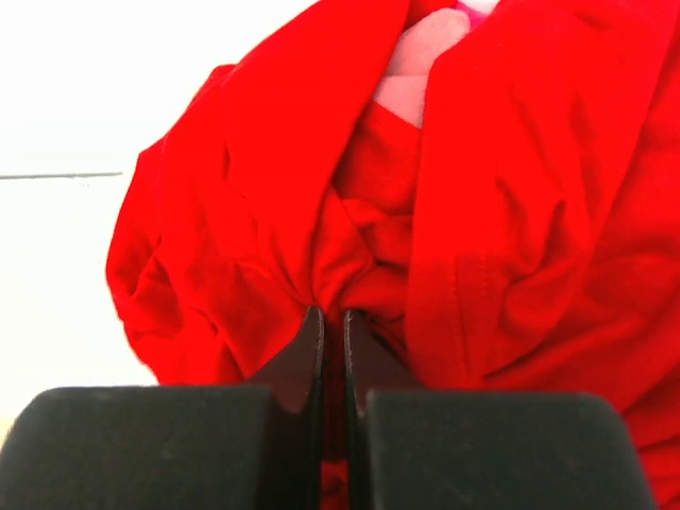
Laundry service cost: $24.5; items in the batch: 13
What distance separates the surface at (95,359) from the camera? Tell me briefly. Around 27.3 cm.
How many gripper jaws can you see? Two
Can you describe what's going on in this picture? Two dark gripper jaws reach in from the bottom edge, with their tips at a heap of crumpled bright red fabric. A bit of pale pink shows between the folds near the top. The surface behind is very bright white, with a thin dark line at the left.
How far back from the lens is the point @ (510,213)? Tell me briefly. Looks like 11.1 cm.
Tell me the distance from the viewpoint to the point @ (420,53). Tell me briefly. I'd estimate 12.2 cm.
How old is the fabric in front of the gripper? I can't tell its age from the photo.
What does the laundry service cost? $24.5
